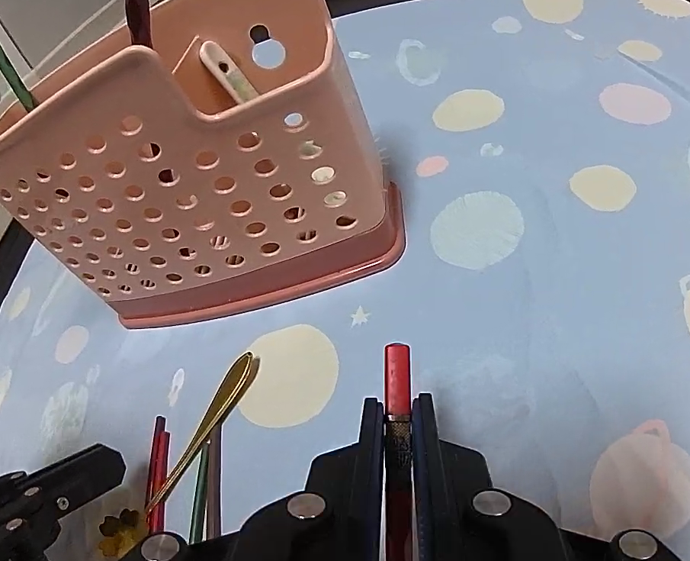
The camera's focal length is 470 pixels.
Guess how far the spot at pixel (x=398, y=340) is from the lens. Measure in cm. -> 20.1 centimetres
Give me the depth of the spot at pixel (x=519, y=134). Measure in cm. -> 25.2 centimetres
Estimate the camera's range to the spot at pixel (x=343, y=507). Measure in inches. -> 3.2 inches
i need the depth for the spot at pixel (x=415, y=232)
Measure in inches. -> 9.3 inches
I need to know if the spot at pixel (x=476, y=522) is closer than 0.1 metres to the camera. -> yep
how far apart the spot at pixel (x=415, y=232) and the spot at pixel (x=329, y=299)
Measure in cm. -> 5.4 centimetres
